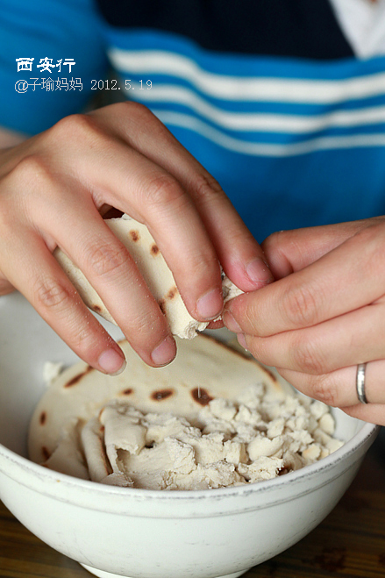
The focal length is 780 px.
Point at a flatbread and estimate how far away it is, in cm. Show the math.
Location: (141, 392)
Endpoints: (31, 425), (257, 362)
Span in the image = sqrt((257 - 31)^2 + (425 - 362)^2) = 235 px
True span ≈ 12.0 cm
Depth = focal length * true span / span in the image = 780 * 12.0 / 235 = 39.8 cm
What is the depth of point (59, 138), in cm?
37.0
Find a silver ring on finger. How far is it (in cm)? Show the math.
Location: (360, 382)
Endpoints: (360, 363), (361, 403)
Span in the image = sqrt((361 - 360)^2 + (403 - 363)^2) = 40 px
True span ≈ 1.6 cm
Depth = focal length * true span / span in the image = 780 * 1.6 / 40 = 31.2 cm
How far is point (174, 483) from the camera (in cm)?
33.5
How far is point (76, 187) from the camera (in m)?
0.35
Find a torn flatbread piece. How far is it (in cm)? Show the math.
Location: (150, 274)
Endpoints: (59, 248), (225, 301)
Span in the image = sqrt((225 - 59)^2 + (301 - 248)^2) = 174 px
True span ≈ 8.0 cm
Depth = focal length * true span / span in the image = 780 * 8.0 / 174 = 35.9 cm
